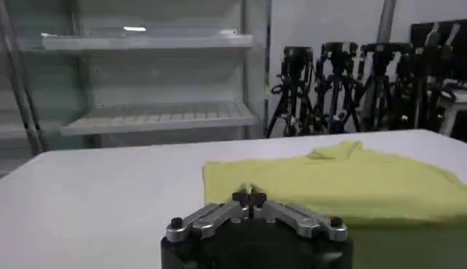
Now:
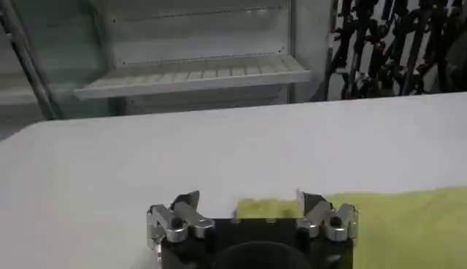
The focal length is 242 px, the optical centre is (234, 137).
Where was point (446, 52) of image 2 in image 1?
[358, 104]
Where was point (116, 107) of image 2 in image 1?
[91, 143]
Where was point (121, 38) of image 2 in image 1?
[102, 85]
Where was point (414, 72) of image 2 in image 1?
[335, 118]
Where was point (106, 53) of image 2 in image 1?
[87, 97]
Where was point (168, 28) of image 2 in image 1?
[143, 79]
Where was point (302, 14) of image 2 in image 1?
[250, 74]
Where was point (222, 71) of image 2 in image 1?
[188, 114]
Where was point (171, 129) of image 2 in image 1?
[149, 156]
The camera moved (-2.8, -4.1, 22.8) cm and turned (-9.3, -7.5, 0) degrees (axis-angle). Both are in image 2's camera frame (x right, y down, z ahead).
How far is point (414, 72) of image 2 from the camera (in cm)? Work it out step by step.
In image 1: (335, 118)
Lens distortion: small
Corrected for the turn = (335, 118) rotated by (9.3, 7.5, 0) degrees = (378, 75)
Disparity in x = 378 − 414 = -36 px
Pixels from centre = 378 − 234 = 144 px
Depth = (focal length × move right − pixels from centre × move ahead) / disparity = (242 × (-2.8) − 144 × 22.8) / (-36) = (-677.6 − 3283.2) / (-36) = -3960.8 / (-36) = 110.0 cm
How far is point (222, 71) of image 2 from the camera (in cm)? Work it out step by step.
In image 1: (188, 114)
Lens distortion: small
Corrected for the turn = (188, 114) rotated by (9.3, 7.5, 0) degrees = (219, 74)
Disparity in x = 219 − 222 = -3 px, too small to triangulate
Estimated depth ≈ 99.8 cm
